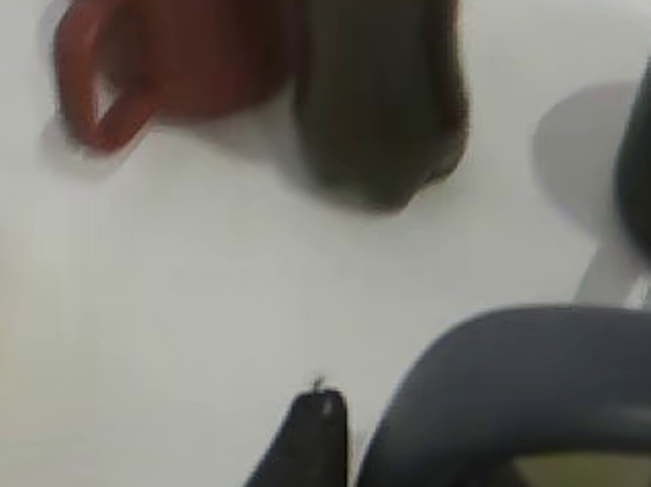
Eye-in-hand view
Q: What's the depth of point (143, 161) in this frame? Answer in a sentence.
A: The depth at point (143, 161) is 37.2 cm.
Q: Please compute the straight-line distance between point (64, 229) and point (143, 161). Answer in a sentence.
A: Taking depth into account, point (64, 229) and point (143, 161) are 3.9 cm apart.
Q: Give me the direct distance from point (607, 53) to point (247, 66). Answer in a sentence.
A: The direct distance between point (607, 53) and point (247, 66) works out to 14.4 cm.
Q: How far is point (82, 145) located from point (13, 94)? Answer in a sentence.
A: Between point (82, 145) and point (13, 94), the distance is 7.3 cm.
